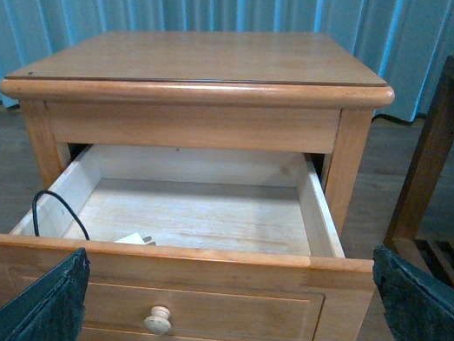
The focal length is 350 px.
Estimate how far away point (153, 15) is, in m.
1.522
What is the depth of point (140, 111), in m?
0.431
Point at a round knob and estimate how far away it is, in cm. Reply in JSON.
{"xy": [158, 324], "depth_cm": 30.8}
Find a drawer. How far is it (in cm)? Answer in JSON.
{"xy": [251, 274], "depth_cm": 28.8}
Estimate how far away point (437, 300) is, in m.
0.074
